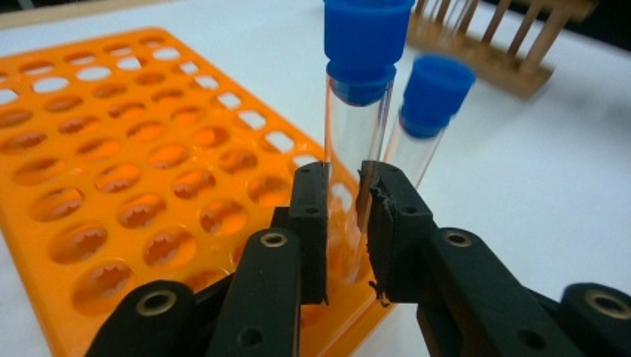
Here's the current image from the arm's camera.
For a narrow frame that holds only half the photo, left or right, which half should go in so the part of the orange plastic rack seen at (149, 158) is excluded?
right

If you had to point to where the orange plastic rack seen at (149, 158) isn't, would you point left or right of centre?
right

